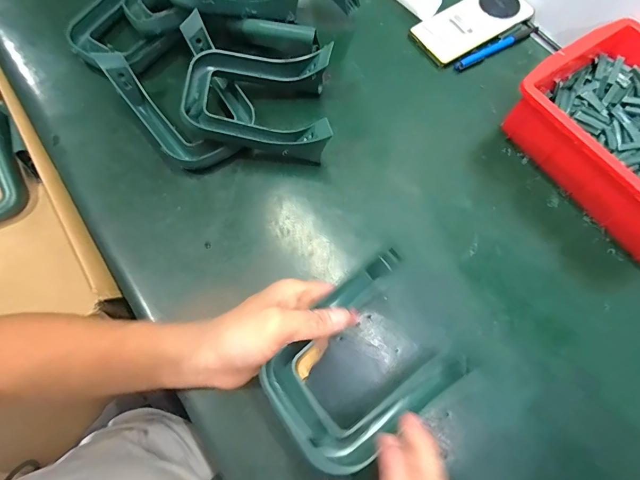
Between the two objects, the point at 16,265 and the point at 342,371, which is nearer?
the point at 342,371

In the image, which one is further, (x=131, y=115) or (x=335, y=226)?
(x=131, y=115)

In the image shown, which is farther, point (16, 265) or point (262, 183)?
point (16, 265)

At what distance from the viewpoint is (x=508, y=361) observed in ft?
1.095

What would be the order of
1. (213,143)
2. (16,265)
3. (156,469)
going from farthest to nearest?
(16,265)
(213,143)
(156,469)

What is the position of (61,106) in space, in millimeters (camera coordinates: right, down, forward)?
(-321, -166, 433)

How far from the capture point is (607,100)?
413 mm

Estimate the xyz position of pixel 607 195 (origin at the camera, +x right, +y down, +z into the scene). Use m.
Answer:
(0.299, -0.047, 0.361)

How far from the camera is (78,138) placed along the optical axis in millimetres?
415

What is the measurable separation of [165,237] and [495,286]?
1.151ft

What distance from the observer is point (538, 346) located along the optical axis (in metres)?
0.339

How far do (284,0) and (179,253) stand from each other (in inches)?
13.53

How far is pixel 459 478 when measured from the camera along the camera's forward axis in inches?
11.80

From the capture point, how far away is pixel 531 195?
39.7cm

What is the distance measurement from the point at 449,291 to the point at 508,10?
1.336 ft

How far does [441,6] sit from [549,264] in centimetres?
37.5

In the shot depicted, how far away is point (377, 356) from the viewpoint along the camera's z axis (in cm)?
33.6

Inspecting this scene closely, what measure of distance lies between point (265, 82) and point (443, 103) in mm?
228

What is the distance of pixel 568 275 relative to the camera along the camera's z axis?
1.195 feet

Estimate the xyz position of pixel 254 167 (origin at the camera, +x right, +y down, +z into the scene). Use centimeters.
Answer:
(-7.6, -8.4, 40.5)

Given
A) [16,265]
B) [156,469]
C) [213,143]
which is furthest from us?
[16,265]

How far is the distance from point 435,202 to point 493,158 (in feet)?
0.318

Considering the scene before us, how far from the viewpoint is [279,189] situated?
38.9cm
